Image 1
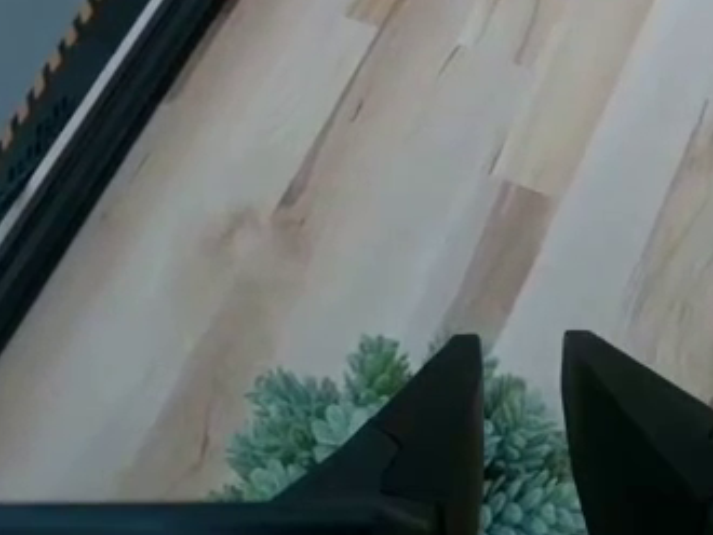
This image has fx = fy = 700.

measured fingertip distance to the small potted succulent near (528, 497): 9.6 centimeters
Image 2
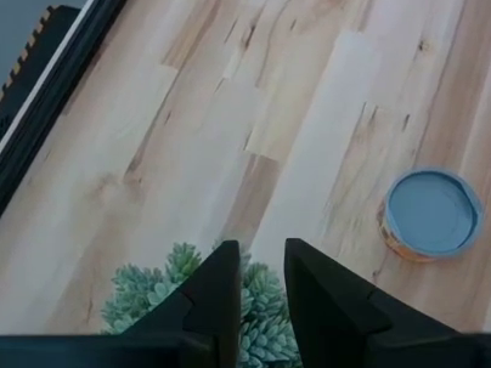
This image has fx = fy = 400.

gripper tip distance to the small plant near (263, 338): 9.5 centimeters
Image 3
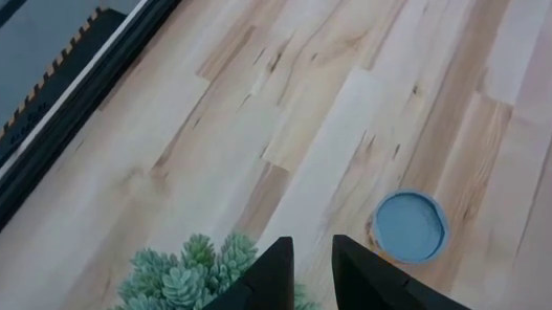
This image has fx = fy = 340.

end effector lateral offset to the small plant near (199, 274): left by 5.6 centimeters
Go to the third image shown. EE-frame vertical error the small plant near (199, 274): down by 5.3 centimeters
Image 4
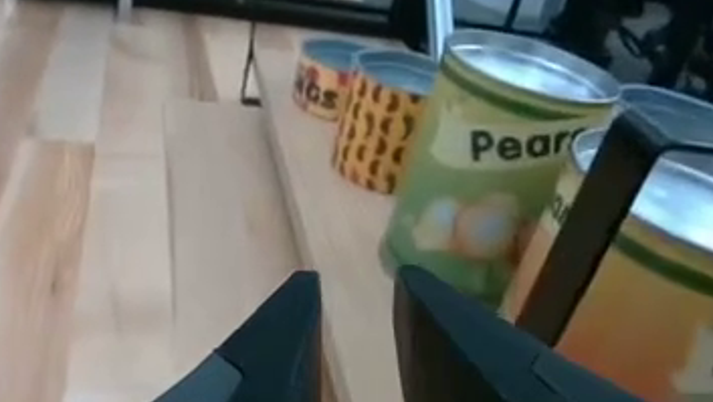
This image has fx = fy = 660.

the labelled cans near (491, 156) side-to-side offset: right by 6.2 centimeters
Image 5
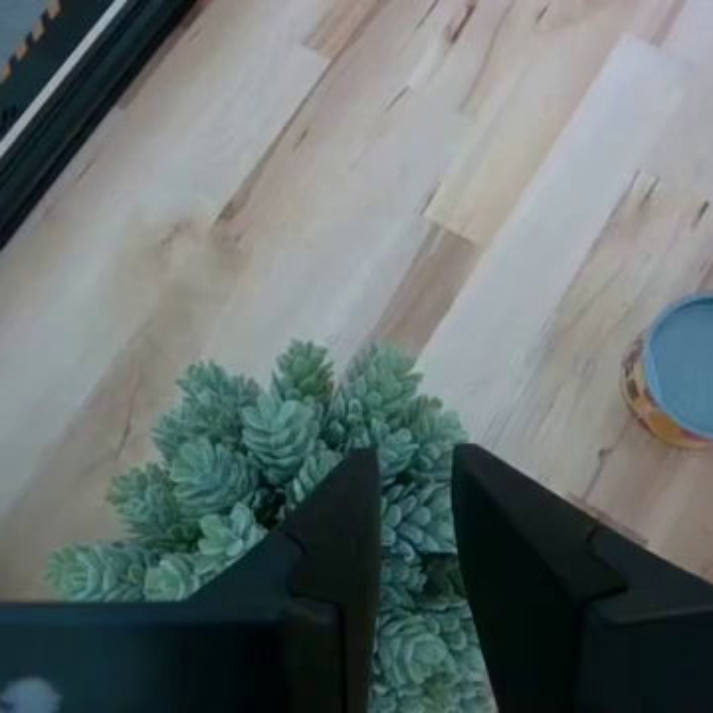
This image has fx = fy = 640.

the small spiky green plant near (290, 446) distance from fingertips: 7.2 centimeters
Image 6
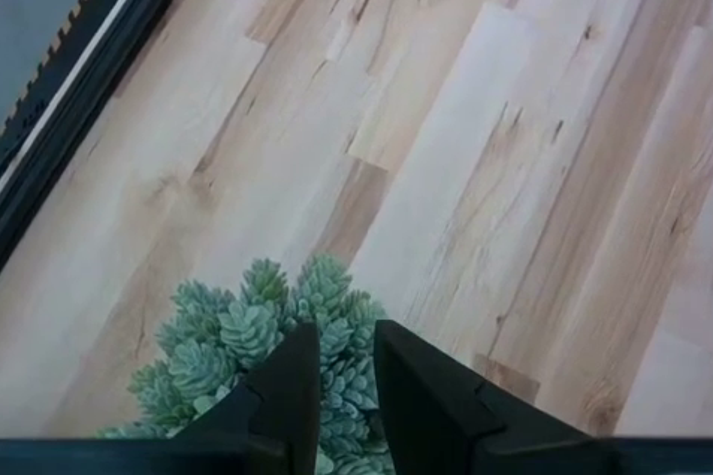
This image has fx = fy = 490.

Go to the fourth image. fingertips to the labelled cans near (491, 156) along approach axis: 13.4 centimeters
